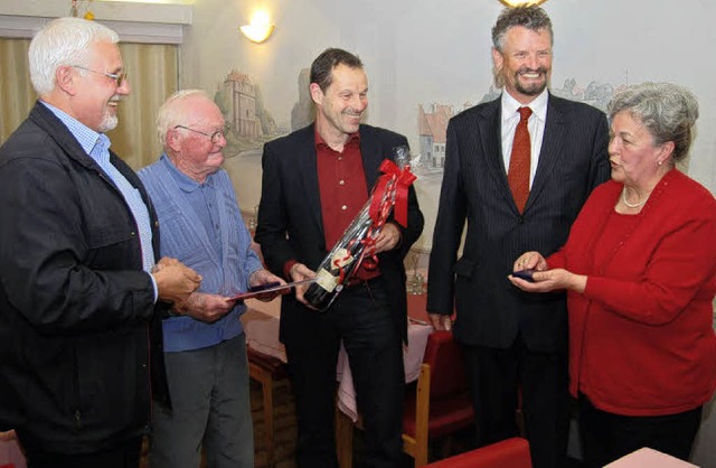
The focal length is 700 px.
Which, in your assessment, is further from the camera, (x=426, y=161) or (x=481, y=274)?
(x=426, y=161)

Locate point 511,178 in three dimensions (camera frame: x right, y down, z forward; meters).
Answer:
(0.56, -0.20, 2.55)

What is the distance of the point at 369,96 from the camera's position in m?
5.29

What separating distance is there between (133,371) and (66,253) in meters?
0.40

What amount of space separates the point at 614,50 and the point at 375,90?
1.97 m

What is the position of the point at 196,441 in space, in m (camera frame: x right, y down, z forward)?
(-0.57, 0.73, 2.44)

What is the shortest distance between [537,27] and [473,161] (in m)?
0.53

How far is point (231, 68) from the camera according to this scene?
716 centimetres

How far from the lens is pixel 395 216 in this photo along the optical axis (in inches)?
102

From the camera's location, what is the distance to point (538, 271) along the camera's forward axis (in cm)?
232

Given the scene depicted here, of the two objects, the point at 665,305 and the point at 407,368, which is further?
the point at 407,368

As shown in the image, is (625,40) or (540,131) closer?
(540,131)

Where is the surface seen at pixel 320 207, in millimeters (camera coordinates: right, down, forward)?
(-148, -104, 2752)

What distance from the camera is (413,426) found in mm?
3092

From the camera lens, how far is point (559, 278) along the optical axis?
220cm

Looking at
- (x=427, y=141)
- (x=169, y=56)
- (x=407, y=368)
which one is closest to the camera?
(x=407, y=368)

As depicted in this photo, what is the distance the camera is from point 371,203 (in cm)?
250

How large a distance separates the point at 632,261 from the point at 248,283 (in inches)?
52.9

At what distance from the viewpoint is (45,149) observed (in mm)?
1770

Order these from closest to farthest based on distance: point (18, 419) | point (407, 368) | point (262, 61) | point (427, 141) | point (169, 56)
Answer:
point (18, 419)
point (407, 368)
point (427, 141)
point (262, 61)
point (169, 56)

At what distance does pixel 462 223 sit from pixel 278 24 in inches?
165

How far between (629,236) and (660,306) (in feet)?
0.81

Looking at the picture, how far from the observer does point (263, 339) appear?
3631 millimetres
